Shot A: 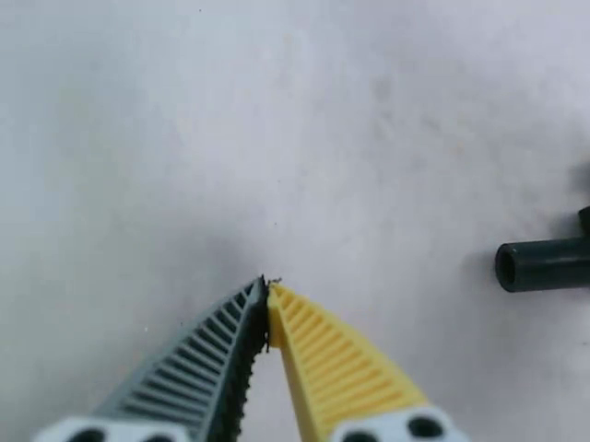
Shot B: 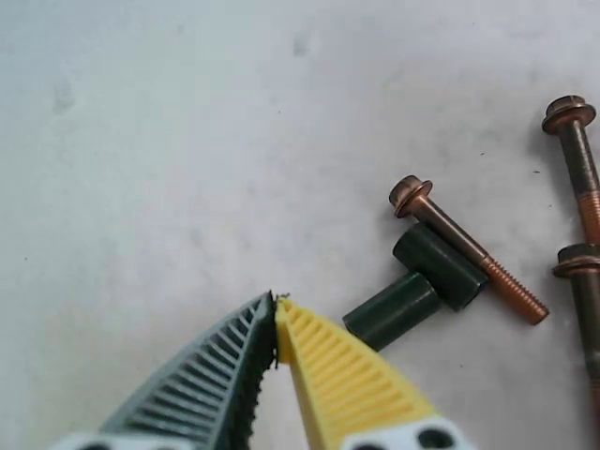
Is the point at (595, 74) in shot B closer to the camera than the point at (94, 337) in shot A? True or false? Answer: false
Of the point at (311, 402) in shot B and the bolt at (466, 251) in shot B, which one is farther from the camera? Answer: the bolt at (466, 251) in shot B
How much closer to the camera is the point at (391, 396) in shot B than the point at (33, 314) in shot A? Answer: 0.073m
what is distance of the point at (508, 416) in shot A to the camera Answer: 0.150m
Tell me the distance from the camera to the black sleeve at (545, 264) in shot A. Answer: 0.151m
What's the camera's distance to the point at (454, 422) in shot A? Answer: 0.150m
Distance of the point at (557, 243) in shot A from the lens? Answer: 0.155m
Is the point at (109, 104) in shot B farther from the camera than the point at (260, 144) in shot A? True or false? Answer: true
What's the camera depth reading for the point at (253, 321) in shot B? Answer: 0.115m
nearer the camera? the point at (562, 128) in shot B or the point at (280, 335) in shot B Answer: the point at (280, 335) in shot B
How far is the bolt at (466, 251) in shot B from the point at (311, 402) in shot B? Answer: 0.114m
